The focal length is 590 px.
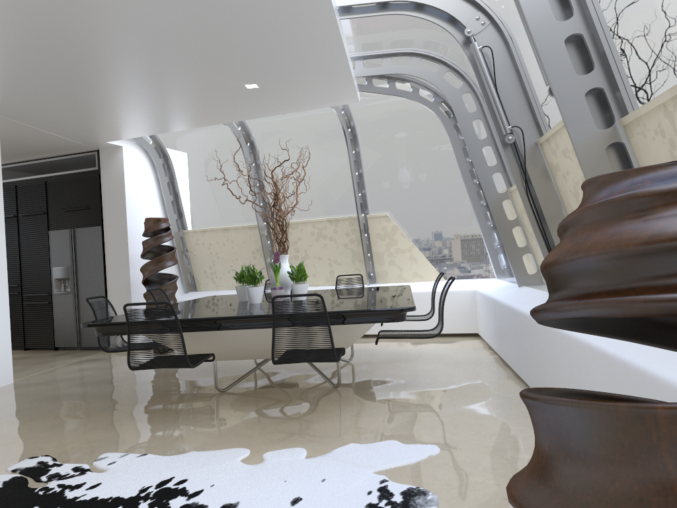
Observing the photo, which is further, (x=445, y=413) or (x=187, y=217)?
(x=187, y=217)

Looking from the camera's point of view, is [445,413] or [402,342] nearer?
[445,413]

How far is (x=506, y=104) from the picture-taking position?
445 centimetres

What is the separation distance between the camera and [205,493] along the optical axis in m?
2.89

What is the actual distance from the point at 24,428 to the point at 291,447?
2.23m

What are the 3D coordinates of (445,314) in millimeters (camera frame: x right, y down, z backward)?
(1416, 797, -7726)

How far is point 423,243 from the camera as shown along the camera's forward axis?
27.0 feet

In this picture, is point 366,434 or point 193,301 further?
point 193,301

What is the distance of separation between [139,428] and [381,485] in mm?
2097

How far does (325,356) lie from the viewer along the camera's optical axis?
4083 millimetres

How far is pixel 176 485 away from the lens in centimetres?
302

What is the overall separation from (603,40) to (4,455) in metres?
4.25

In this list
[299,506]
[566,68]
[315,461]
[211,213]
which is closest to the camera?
[299,506]

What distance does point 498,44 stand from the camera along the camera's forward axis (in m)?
4.46

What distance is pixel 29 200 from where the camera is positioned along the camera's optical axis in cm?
894

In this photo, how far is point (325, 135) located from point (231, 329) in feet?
14.9

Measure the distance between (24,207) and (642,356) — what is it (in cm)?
902

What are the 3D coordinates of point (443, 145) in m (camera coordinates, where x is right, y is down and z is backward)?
(1.39, -1.43, -7.76)

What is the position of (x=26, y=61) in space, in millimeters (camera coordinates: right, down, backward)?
(-2574, -1586, -4841)

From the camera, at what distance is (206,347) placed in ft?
15.7

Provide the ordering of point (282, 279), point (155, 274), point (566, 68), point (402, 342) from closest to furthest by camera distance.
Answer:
point (566, 68) → point (282, 279) → point (402, 342) → point (155, 274)

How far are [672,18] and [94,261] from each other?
792 cm

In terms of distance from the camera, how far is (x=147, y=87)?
18.8 feet
